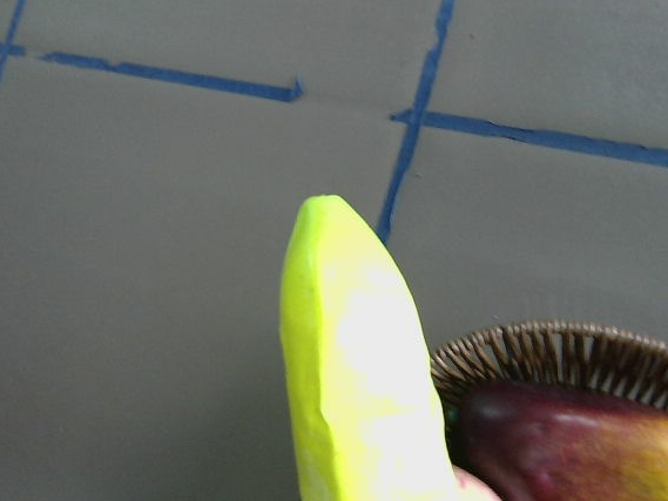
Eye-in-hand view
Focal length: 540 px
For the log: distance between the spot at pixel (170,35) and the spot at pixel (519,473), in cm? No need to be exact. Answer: 40 cm.
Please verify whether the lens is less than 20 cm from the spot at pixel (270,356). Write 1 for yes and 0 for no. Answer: 0
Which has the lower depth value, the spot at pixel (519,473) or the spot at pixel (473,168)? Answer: The spot at pixel (519,473).
